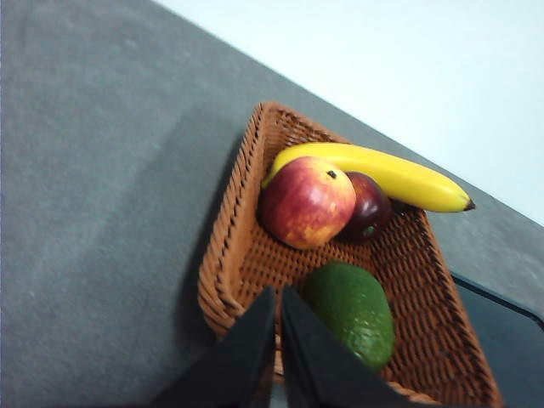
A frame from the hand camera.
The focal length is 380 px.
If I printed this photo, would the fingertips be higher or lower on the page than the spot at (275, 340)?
Higher

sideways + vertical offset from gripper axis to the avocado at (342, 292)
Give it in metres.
Right by 0.039 metres / down by 0.064 metres

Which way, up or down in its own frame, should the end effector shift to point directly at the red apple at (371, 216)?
Down

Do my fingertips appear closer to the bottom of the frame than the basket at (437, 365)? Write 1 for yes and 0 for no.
0

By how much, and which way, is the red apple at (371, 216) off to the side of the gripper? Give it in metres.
Right by 0.082 metres

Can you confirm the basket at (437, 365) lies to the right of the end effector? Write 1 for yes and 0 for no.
1

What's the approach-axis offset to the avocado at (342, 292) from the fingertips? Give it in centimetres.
About 10.0 centimetres

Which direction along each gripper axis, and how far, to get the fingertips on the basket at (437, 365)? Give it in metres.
Right by 0.107 metres / down by 0.124 metres / forward by 0.105 metres

